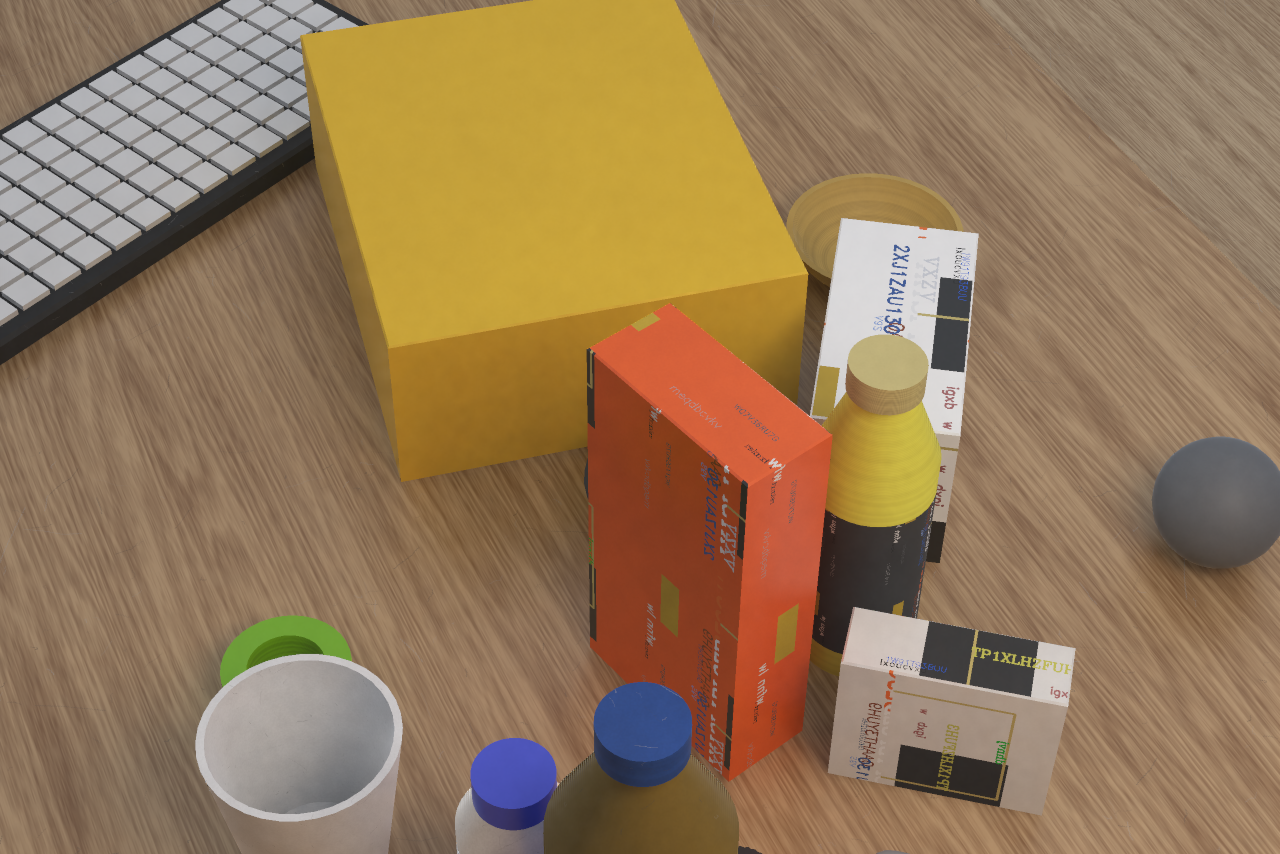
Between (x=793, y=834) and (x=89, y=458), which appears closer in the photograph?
(x=793, y=834)

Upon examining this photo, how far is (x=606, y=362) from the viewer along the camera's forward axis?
79.6cm

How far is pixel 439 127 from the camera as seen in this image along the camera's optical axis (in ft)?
3.394

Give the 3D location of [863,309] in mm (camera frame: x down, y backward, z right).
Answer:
(-51, -954, 97)

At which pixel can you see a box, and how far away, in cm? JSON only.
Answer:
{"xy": [950, 710], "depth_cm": 83.6}

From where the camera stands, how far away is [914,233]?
3.247 feet

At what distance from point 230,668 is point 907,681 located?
0.274 m

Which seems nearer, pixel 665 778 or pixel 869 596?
pixel 665 778

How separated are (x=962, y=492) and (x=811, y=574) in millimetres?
187

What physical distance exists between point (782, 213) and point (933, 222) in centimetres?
7.9

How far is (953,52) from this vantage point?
48.07 inches

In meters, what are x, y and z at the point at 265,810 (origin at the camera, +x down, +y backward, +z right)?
(0.148, -0.852, -0.145)

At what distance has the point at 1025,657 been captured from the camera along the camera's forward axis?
32.80 inches

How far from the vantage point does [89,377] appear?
103.6 centimetres

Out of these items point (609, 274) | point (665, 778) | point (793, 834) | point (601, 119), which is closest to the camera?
point (665, 778)

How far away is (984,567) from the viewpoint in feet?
3.146

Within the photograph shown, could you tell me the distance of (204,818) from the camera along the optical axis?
2.837 feet

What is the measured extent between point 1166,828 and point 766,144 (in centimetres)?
44.9
